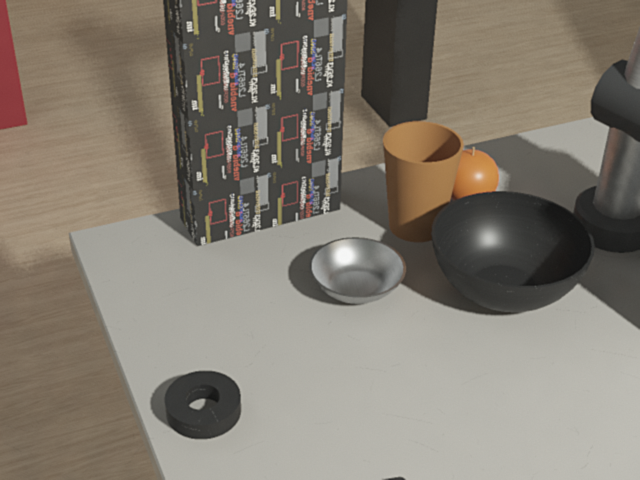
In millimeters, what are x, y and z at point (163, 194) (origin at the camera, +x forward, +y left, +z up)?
(2793, 420, 122)

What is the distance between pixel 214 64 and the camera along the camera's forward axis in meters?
1.049

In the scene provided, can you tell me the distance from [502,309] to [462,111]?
218.2 cm

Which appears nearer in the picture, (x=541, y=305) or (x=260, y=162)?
(x=541, y=305)

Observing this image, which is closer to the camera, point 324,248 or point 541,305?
point 541,305

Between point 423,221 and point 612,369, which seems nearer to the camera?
point 612,369

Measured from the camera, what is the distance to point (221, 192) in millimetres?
1143

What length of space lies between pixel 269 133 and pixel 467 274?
0.268m

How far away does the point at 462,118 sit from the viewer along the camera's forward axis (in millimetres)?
3140

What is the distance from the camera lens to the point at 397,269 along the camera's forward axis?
1113 mm

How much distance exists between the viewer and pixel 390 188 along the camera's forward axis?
115.6 centimetres

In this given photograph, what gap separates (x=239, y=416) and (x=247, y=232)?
286 mm

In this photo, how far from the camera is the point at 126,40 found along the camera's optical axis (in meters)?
3.518

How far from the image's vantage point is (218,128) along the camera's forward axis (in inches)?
43.07

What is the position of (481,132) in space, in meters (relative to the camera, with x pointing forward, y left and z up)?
(3.077, -0.477, 0.318)

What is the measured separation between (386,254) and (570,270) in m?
0.196

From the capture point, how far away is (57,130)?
9.995 feet

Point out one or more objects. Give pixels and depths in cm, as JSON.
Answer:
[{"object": "bowl", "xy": [357, 269], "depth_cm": 113.8}]
